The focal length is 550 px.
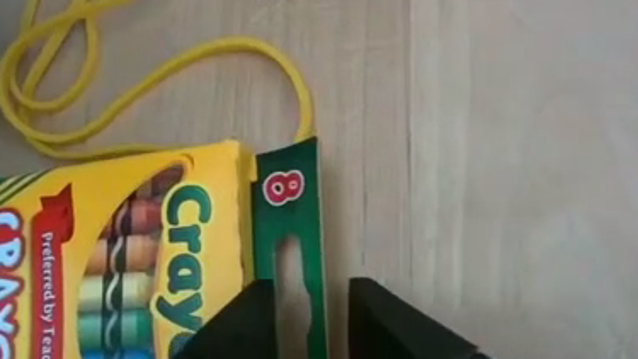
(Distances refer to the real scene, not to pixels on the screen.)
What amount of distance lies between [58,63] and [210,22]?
44 millimetres

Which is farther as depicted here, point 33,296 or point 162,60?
point 162,60

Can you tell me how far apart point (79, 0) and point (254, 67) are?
57mm

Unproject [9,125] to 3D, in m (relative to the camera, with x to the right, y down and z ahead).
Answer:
(-0.083, -0.015, 0.140)

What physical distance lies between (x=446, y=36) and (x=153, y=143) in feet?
0.227

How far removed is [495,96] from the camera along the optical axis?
114 mm

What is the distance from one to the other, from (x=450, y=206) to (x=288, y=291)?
3.5 cm

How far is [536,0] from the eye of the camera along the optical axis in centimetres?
11.8

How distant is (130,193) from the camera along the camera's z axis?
0.341ft

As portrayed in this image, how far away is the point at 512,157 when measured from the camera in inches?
4.32

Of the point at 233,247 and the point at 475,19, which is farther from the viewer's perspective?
the point at 475,19

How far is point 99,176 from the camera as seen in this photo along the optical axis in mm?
107

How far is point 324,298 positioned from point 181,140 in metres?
0.051

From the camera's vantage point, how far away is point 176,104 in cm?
13.0

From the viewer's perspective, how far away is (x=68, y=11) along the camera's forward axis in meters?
0.143

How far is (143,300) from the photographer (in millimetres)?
97

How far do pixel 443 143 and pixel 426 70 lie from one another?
1.7 cm

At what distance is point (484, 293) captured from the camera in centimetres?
10.3

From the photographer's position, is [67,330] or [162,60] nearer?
[67,330]

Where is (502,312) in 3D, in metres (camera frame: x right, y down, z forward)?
(0.033, 0.024, 0.102)

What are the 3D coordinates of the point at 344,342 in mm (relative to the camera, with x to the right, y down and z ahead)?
(5, 31, 104)
